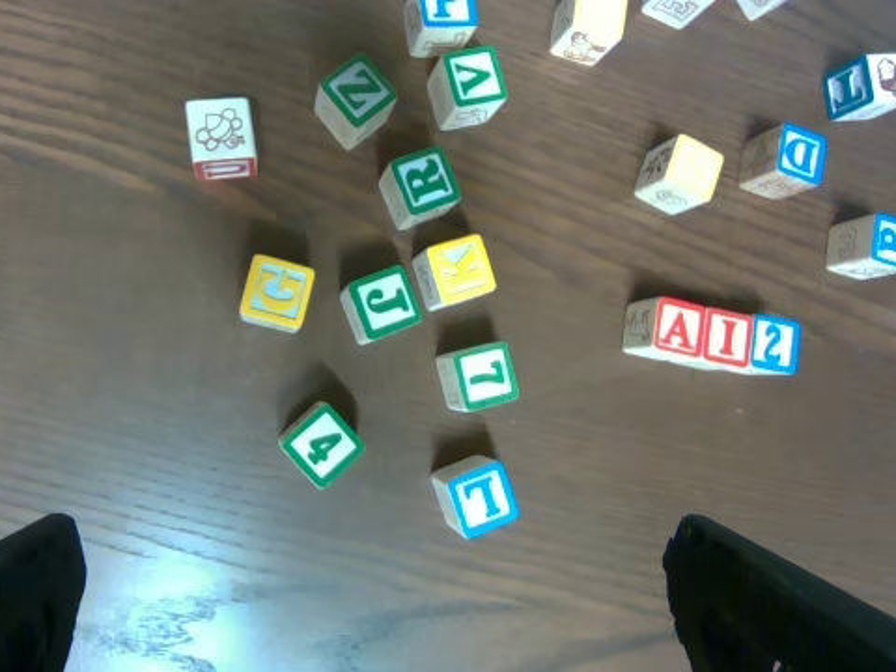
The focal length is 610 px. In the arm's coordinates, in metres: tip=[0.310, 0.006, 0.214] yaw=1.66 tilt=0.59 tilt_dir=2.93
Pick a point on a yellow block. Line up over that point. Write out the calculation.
Yellow block: pixel (280, 280)
Where the gripper would land: (286, 450)
Gap right in the picture: about -0.005 m
Gap up in the picture: about 0.079 m
Picture right, in the arm's axes = (cos(yaw), sin(yaw)) = (cos(1.66), sin(1.66)) = (-0.089, 0.996)
Picture up, in the arm's axes = (-sin(yaw), cos(yaw)) = (-0.996, -0.089)
Move = gap right * picture right + gap up * picture up = -0.005 * (-0.089, 0.996) + 0.079 * (-0.996, -0.089) = (-0.078, -0.012) m
New position = tip + move = (0.310, 0.006) + (-0.078, -0.012) = (0.232, -0.006) m
Length of the move = sqrt((-0.078)^2 + (-0.012)^2) = 0.079 m
Lined up before the move (within 0.02 m)? 0.079 >= 0.02, so no
